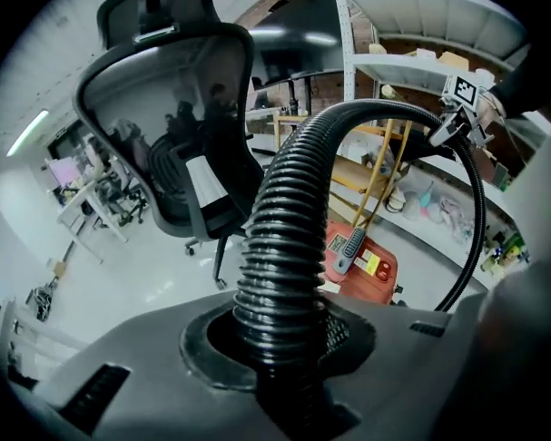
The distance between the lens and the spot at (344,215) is 94.4 cm.
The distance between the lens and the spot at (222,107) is 33.9 cm.
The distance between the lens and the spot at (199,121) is 32.5 cm.
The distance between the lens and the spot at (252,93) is 144.5 cm.
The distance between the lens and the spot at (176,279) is 78.5 cm.
